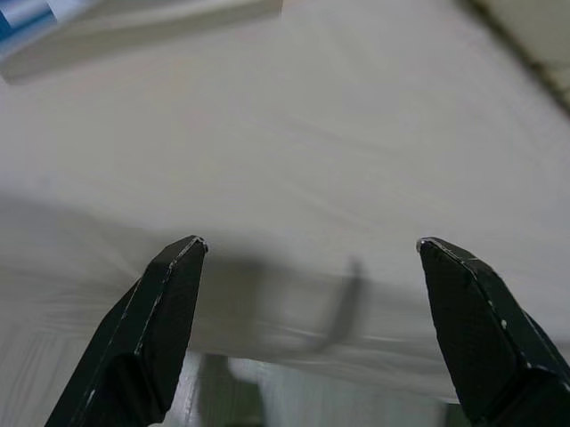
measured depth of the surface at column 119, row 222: 17.0 cm
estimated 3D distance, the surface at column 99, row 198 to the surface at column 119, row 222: 1.4 cm
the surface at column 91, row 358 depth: 6.4 cm
